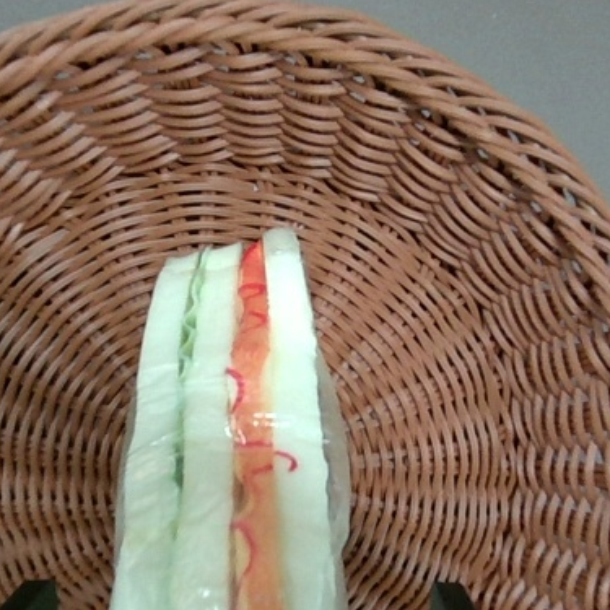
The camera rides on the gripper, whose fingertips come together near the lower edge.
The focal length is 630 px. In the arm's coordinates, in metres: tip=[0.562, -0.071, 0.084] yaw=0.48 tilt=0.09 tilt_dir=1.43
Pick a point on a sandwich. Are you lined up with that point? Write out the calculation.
Sandwich: at (233, 529)
Where the gripper would land: (248, 592)
Offset right in the image ≈ -0.003 m
Offset up in the image ≈ 0.025 m
Image right, in the arm's axes = (cos(yaw), sin(yaw)) = (cos(0.48), sin(0.48)) = (0.887, 0.462)
Image up, in the arm's axes = (-sin(yaw), cos(yaw)) = (-0.462, 0.887)
Move = offset right × image right + offset up × image up = -0.003 × (0.887, 0.462) + 0.025 × (-0.462, 0.887) = (-0.014, 0.021) m
Goal = tip + move = (0.562, -0.071) + (-0.014, 0.021) = (0.548, -0.050) m
Length of the move = √((-0.014)² + 0.021²) = 0.025 m
Lined up (within 0.02 m)? 0.025 ≥ 0.02, so no
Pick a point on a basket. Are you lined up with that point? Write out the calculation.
Basket: at (505, 350)
Where the gripper would land: (248, 592)
Offset right in the image ≈ 0.093 m
Offset up in the image ≈ 0.060 m
Image right, in the arm's axes = (cos(yaw), sin(yaw)) = (cos(0.48), sin(0.48)) = (0.887, 0.462)
Image up, in the arm's axes = (-sin(yaw), cos(yaw)) = (-0.462, 0.887)
Move = offset right × image right + offset up × image up = 0.093 × (0.887, 0.462) + 0.060 × (-0.462, 0.887) = (0.055, 0.096) m
Goal = tip + move = (0.562, -0.071) + (0.055, 0.096) = (0.617, 0.025) m
Length of the move = √(0.055² + 0.096²) = 0.111 m
Lined up (within 0.02 m)? 0.111 ≥ 0.02, so no
